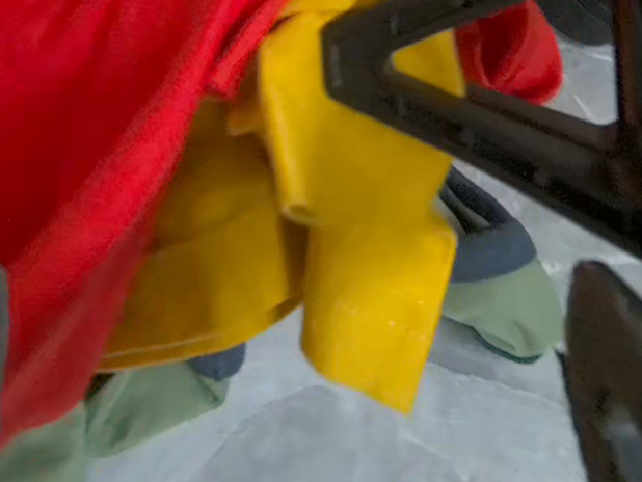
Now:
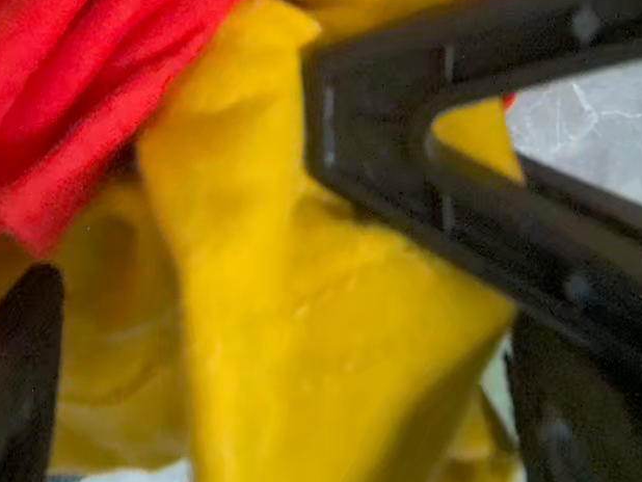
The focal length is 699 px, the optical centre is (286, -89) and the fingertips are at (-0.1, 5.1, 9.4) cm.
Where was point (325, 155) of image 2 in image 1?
[334, 81]
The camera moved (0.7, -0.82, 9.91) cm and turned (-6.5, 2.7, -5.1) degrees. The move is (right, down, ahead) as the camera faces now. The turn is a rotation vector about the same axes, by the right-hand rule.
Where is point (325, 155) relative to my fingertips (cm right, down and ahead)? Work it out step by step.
In image 1: (334, 81)
Lens distortion: small
With the camera's turn undone = (334, 81) rotated by (6.5, -2.7, 5.1) degrees = (289, 1)
Disparity in y = 1 - 155 = -154 px
Pixels from centre = 1 - (-89) = 90 px
Depth = (focal length * move down - pixels from centre * move ahead) / disparity = (699 * (-0.82) - 90 * 9.91) / (-154) = (-573.18 - 891.9) / (-154) = -1465.08 / (-154) = 9.5 cm
Right of the camera: about 0.5 cm
Down from the camera: about 3.1 cm
From the fingertips = (right, down, depth) - fingertips = (0.5, 3.1, 9.5) - (-0.1, 5.1, 9.4) = (0.6, -2.0, 0.1) cm
Would the fingertips close on that exact spot? maybe
